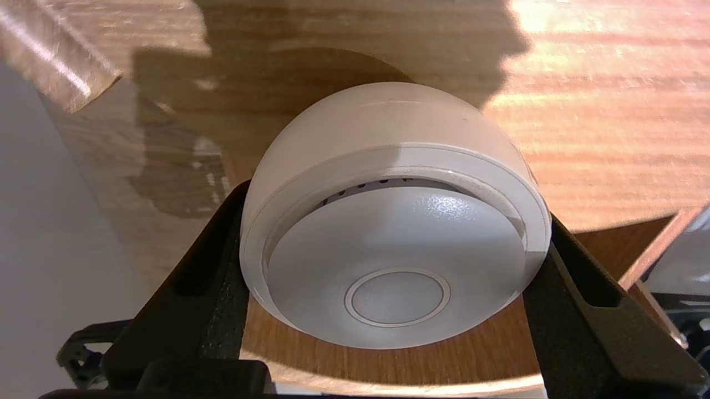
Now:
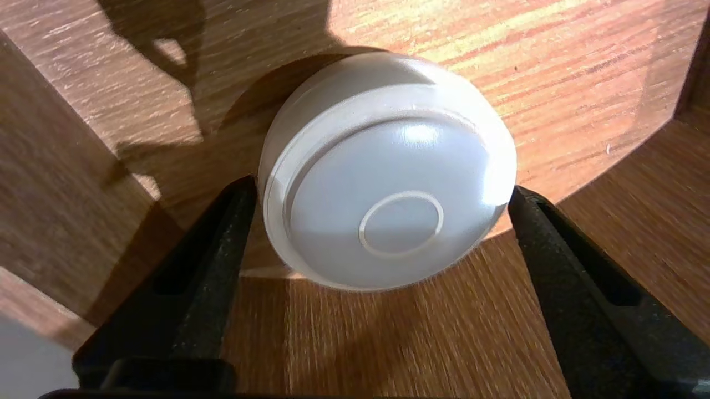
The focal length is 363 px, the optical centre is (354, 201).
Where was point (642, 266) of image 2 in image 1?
[511, 324]
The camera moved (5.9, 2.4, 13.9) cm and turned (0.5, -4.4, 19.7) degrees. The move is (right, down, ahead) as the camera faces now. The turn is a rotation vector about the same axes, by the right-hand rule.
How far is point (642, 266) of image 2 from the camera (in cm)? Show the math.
Match in image 1: (511, 324)
Lens distortion: small
Corrected for the turn = (511, 324) rotated by (-0.5, 4.4, -19.7) degrees = (580, 265)
Parallax in x = 580 - 642 = -62 px
Pixels from centre = 580 - 354 = 226 px
Depth = (focal length * move right - pixels from centre * move ahead) / parallax = (363 * 5.9 - 226 * 13.9) / (-62) = (2141.7 - 3141.4) / (-62) = -999.7 / (-62) = 16.1 cm
